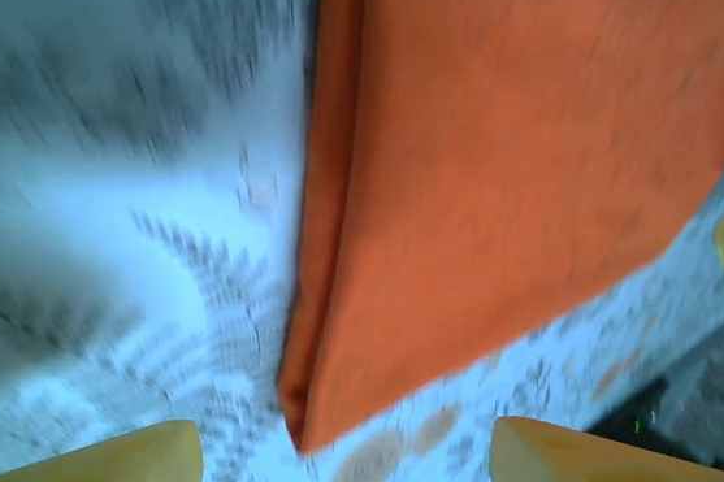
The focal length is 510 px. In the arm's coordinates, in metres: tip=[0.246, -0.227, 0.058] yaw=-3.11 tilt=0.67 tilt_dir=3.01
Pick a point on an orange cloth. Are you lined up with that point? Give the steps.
Orange cloth: pixel (530, 108)
Spot straight below the gripper: (233, 323)
Error right in the picture ≈ 0.092 m
Error up in the picture ≈ 0.038 m
Picture right, in the arm's axes = (cos(yaw), sin(yaw)) = (cos(-3.11), sin(-3.11)) = (-1.000, -0.032)
Picture up, in the arm's axes = (-sin(yaw), cos(yaw)) = (0.032, -1.000)
Move = error right × picture right + error up × picture up = 0.092 × (-1.000, -0.032) + 0.038 × (0.032, -1.000) = (-0.091, -0.041) m
New position = tip + move = (0.246, -0.227) + (-0.091, -0.041) = (0.155, -0.268) m
Distance to move = √((-0.091)² + (-0.041)²) = 0.100 m
Lined up (within 0.02 m)? 0.100 ≥ 0.02, so no
